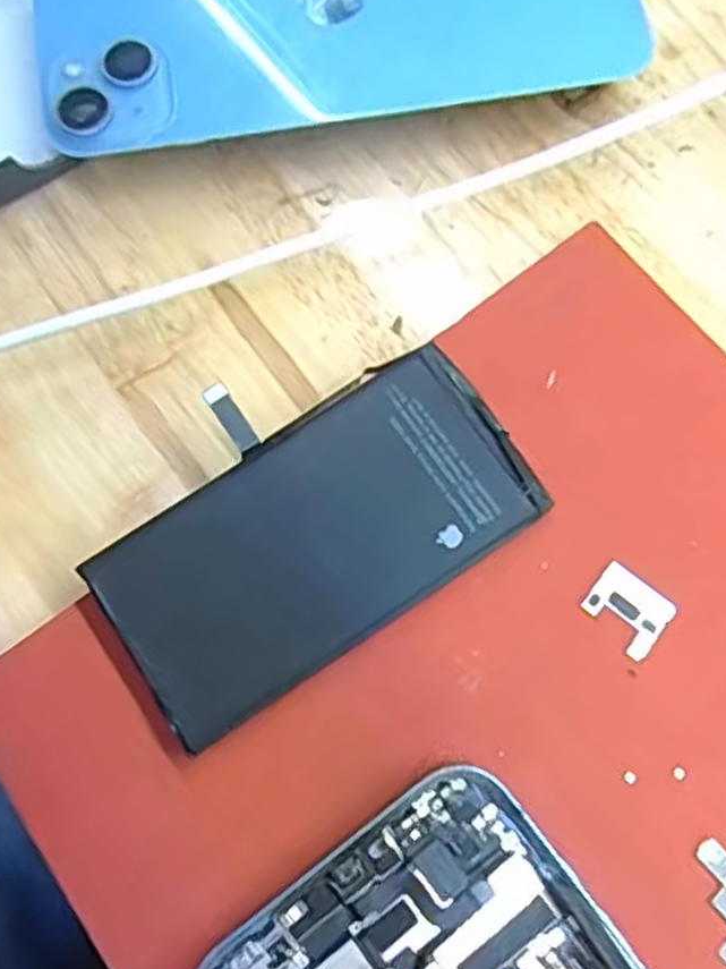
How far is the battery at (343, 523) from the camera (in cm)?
19.0
